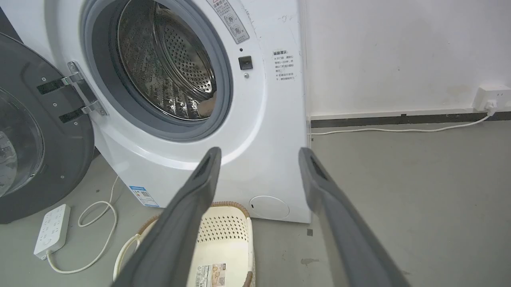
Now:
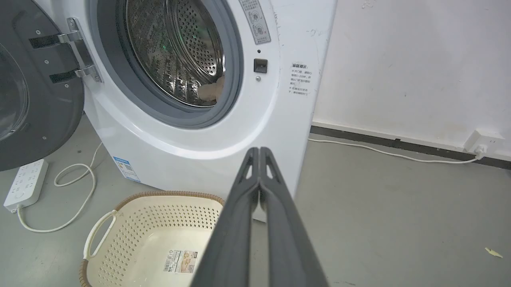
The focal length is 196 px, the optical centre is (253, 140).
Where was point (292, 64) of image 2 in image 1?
[273, 53]
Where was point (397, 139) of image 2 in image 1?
[403, 115]
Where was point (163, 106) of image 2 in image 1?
[166, 126]
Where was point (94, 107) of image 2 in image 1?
[104, 140]
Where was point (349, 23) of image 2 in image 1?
[325, 14]
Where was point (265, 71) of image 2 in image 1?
[251, 67]
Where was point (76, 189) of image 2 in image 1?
[99, 225]
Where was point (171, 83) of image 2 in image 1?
[172, 106]
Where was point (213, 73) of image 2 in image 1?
[209, 90]
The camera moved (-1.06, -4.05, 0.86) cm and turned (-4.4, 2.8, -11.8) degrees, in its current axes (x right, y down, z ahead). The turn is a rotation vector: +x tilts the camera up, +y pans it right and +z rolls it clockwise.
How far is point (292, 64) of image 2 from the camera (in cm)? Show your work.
Match in image 1: (273, 53)
Lens distortion: small
Without the rotation = (273, 53) rotated by (4.4, -2.8, 11.8) degrees = (283, 40)
Shift in y = 40 − 64 = -24 px
Pixels from centre = 40 − 140 = -100 px
Depth = (focal length × move down − pixels from centre × move ahead) / shift = (196 × (-4.05) − (-100) × 0.86) / (-24) = (-793.8 − (-86)) / (-24) = -707.8 / (-24) = 29.5 cm
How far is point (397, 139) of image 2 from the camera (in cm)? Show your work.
Match in image 1: (403, 115)
Lens distortion: small
Without the rotation = (403, 115) rotated by (4.4, -2.8, 11.8) degrees = (393, 130)
Shift in y = 130 − 139 = -9 px, too small to triangulate
Depth ≈ 83.1 cm
